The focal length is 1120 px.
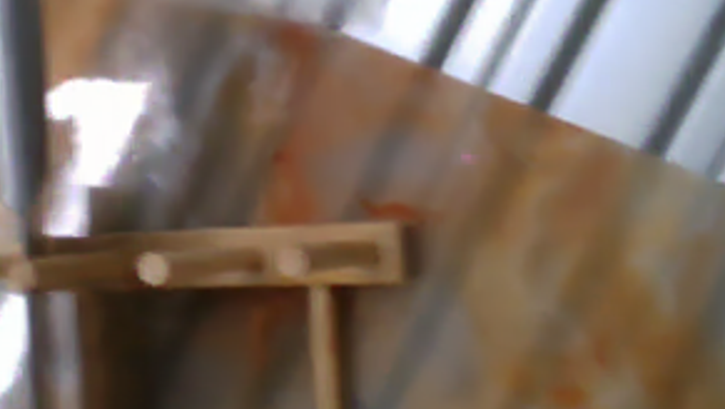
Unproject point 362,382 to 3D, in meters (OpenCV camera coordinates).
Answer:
(0.000, 0.064, 0.407)

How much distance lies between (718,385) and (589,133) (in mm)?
92

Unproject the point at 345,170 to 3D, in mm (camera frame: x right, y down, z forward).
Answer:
(-6, -12, 408)

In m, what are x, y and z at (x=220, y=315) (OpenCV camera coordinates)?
(-0.053, 0.042, 0.419)

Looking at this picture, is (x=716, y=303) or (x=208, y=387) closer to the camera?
(x=716, y=303)

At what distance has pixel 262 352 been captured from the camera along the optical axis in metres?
0.415

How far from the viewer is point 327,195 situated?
410 mm

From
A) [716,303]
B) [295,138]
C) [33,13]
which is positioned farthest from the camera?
[295,138]

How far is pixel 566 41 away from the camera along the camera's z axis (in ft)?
1.292

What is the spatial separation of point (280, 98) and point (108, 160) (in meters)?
0.073

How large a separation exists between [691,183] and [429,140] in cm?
8.7

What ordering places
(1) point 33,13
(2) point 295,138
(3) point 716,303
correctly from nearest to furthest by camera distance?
(1) point 33,13
(3) point 716,303
(2) point 295,138

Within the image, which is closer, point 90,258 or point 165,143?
point 90,258

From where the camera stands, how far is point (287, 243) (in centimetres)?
39.7

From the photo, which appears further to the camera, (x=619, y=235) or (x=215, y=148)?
(x=215, y=148)

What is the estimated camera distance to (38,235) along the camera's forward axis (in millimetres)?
352

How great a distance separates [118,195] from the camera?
42.6 cm

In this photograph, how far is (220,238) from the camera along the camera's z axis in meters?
0.406

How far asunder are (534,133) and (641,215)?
0.044 m

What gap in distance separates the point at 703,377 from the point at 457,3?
150 millimetres

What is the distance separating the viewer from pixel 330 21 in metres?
0.410

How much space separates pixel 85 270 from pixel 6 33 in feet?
0.259

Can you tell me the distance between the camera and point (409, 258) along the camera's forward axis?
403mm
